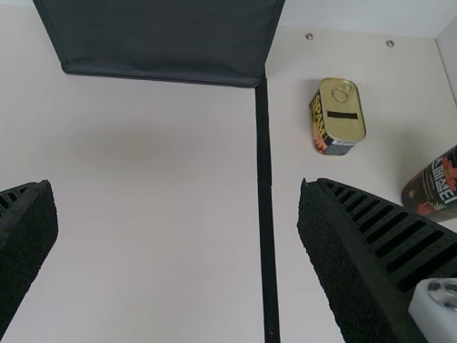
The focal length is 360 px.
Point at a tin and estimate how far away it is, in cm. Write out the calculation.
Location: (339, 128)
Edge pixels: (334, 78), (341, 154)
Span in pixels = sqrt((341 - 334)^2 + (154 - 78)^2) = 76 px
True span: about 10.8 cm
Depth = focal length * true span / span in pixels = 360 * 10.8 / 76 = 51.2 cm
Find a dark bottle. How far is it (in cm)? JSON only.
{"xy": [453, 187], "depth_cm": 38.8}
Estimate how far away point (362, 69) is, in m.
0.57
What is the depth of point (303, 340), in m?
0.40
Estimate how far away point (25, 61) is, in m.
0.53
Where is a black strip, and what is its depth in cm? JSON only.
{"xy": [262, 107], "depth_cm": 52.7}
